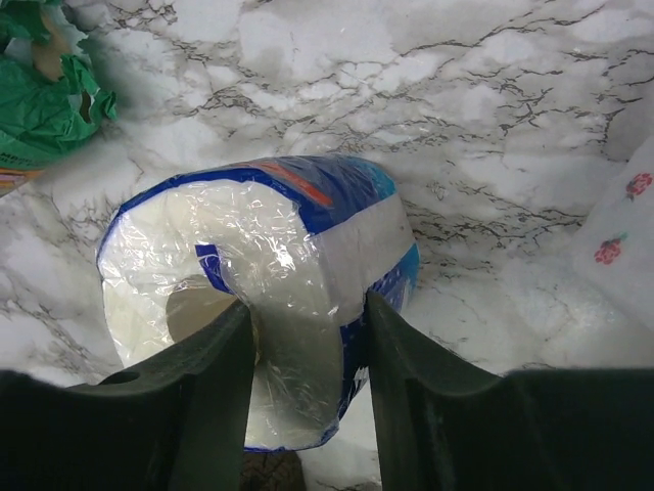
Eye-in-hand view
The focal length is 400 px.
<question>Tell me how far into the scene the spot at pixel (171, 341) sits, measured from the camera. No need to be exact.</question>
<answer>14 cm</answer>
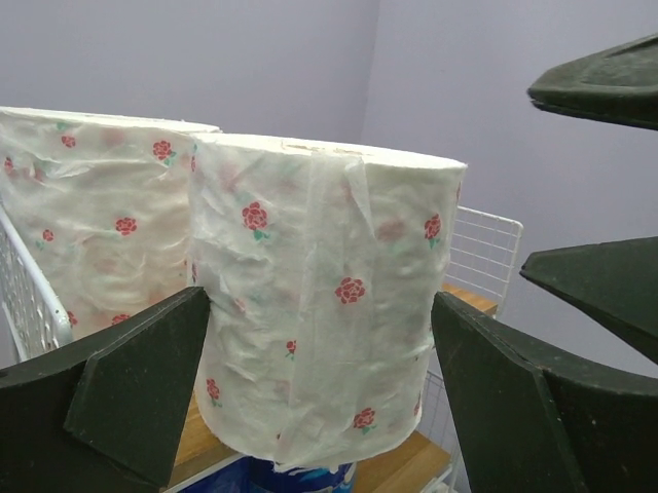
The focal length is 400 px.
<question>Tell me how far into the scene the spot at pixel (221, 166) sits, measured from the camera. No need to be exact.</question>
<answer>12 cm</answer>
